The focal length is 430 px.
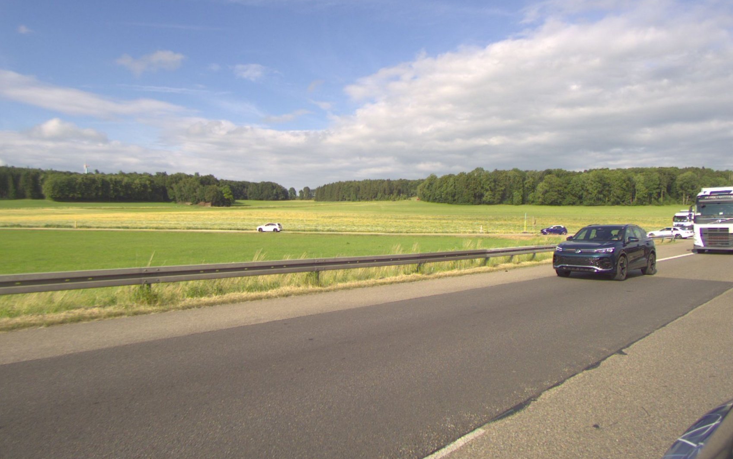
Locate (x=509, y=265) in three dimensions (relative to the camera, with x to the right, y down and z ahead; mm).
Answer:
(5359, 1309, 16492)

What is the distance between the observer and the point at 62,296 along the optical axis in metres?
10.3

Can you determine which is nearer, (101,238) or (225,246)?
(225,246)

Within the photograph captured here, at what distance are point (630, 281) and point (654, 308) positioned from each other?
4589mm

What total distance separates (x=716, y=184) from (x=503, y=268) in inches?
824

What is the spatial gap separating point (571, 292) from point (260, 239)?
54.2 meters

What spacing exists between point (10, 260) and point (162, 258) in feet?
37.7

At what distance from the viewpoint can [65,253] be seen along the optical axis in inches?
1501

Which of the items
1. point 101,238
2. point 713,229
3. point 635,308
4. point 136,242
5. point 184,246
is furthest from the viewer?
point 101,238

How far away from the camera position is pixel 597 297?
365 inches

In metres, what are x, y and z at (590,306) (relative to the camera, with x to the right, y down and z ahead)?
(4.17, 1.38, 8.25)

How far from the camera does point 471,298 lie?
904 cm

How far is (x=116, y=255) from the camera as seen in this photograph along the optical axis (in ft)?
121

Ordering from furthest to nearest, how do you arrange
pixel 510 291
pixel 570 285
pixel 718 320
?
pixel 570 285, pixel 510 291, pixel 718 320

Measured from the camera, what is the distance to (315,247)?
47.2 metres

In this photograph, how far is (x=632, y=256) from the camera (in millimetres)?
13307

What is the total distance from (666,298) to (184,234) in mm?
74615

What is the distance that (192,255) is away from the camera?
37.5 meters

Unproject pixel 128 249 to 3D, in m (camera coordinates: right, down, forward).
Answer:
(-24.71, 2.00, 43.38)

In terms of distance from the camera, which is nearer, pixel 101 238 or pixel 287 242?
pixel 287 242

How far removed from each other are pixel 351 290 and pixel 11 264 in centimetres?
3159

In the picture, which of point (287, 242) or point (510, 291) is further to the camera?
point (287, 242)

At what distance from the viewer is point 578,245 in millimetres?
12998
